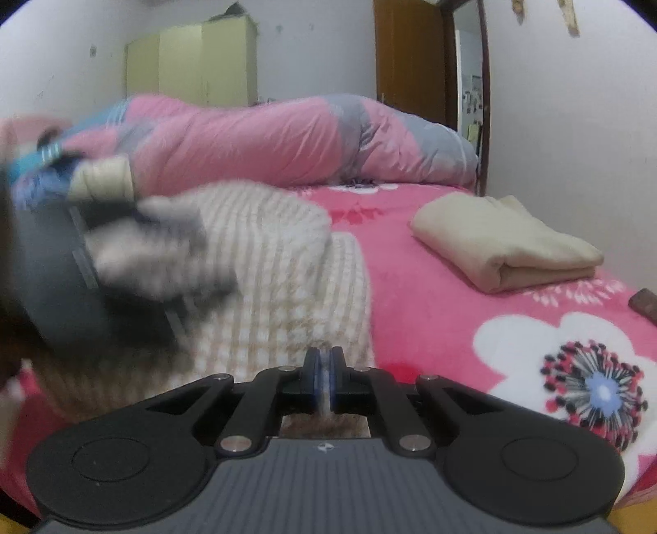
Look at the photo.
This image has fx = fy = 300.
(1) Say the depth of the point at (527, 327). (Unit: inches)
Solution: Roughly 8.7 in from the viewpoint.
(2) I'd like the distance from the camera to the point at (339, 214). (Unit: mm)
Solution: Its depth is about 595 mm.
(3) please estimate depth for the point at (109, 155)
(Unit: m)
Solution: The camera is 0.610 m from the point at (109, 155).
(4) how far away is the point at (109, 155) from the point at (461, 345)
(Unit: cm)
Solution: roughly 86.6 cm
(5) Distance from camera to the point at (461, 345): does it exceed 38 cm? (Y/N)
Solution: N
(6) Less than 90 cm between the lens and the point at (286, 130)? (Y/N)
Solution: Y
